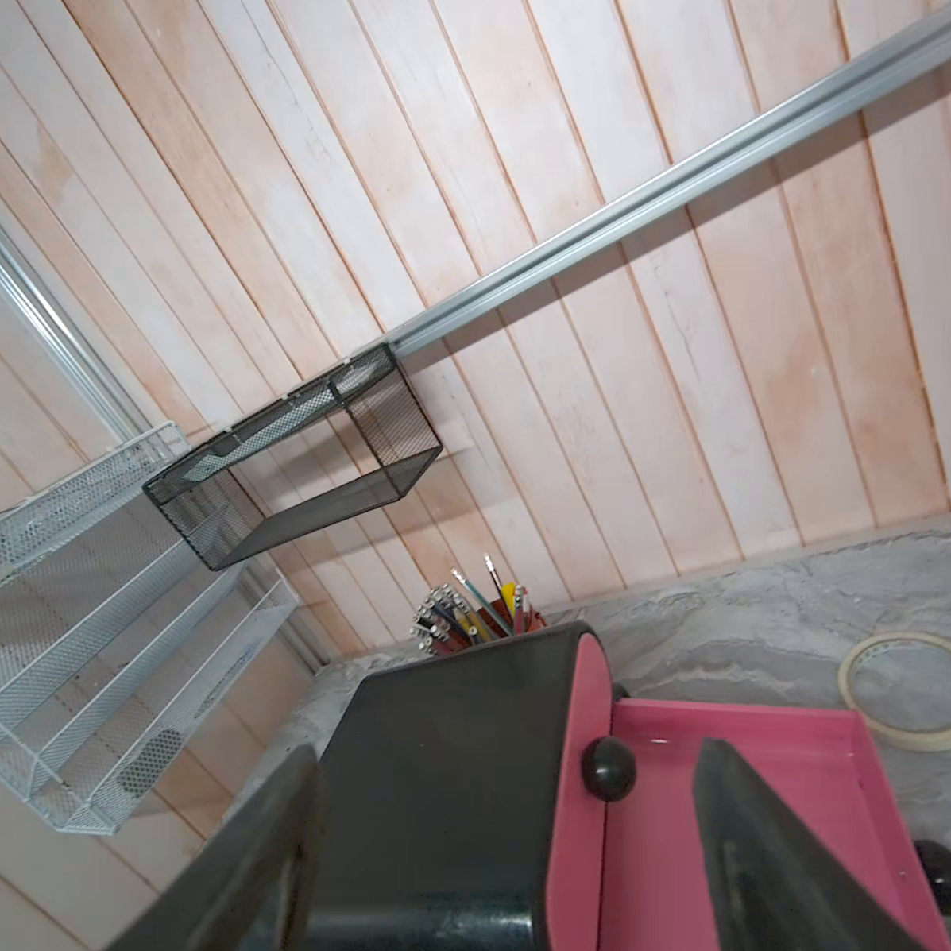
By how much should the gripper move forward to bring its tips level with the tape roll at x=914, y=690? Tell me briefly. Looks like 23.2cm.
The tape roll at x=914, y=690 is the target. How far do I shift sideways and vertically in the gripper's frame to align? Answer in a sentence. You'd move 30.1cm right and 23.2cm down.
